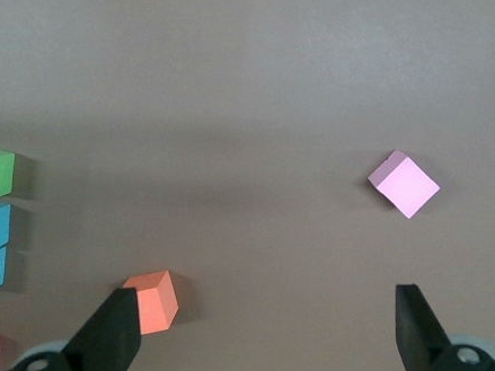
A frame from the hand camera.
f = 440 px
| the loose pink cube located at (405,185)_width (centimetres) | 7.9 |
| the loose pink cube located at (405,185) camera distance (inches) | 22.5 |
